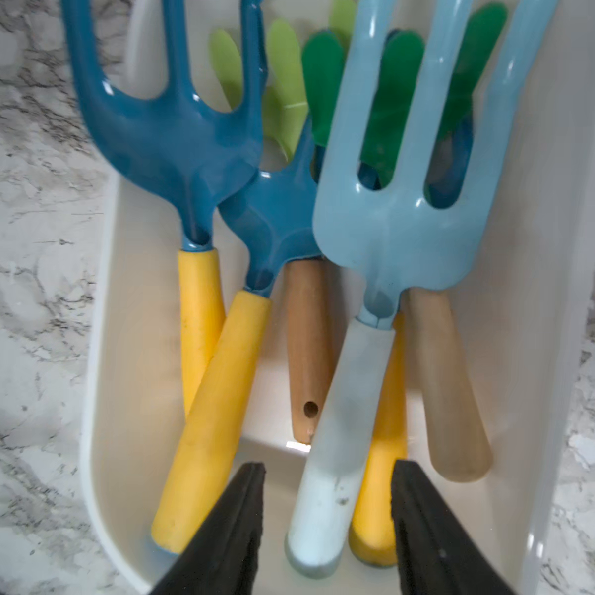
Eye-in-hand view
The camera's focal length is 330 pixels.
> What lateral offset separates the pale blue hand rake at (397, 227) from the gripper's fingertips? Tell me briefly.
Should be 2.6 cm to the right.
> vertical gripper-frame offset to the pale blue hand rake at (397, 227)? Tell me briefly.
Offset is 5.7 cm up.
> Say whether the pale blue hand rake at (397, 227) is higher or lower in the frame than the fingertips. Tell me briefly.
The pale blue hand rake at (397, 227) is higher in the frame.
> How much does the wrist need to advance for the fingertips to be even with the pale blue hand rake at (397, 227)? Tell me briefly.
4.9 cm.
